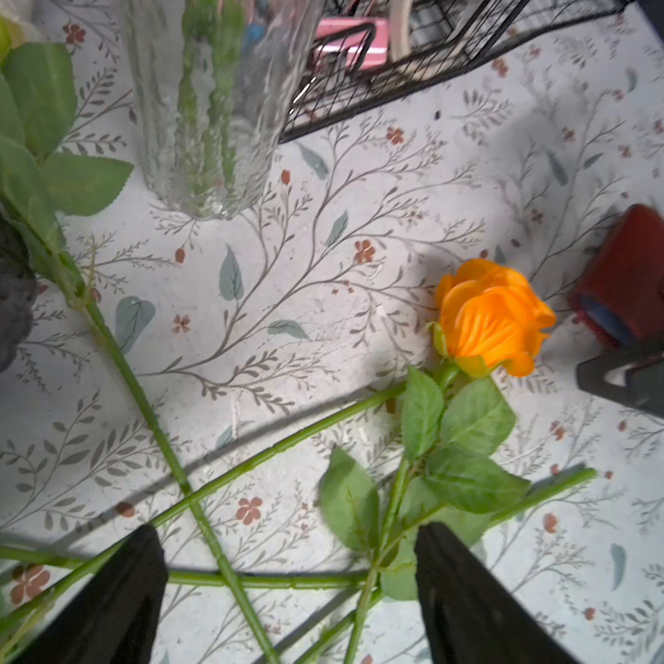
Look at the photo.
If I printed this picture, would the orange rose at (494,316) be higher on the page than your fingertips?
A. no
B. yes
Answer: B. yes
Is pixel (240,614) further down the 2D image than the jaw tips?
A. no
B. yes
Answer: B. yes
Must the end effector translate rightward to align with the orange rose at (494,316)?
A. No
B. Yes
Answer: B. Yes
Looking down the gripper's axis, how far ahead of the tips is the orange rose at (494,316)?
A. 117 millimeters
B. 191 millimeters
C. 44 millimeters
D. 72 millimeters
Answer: A. 117 millimeters
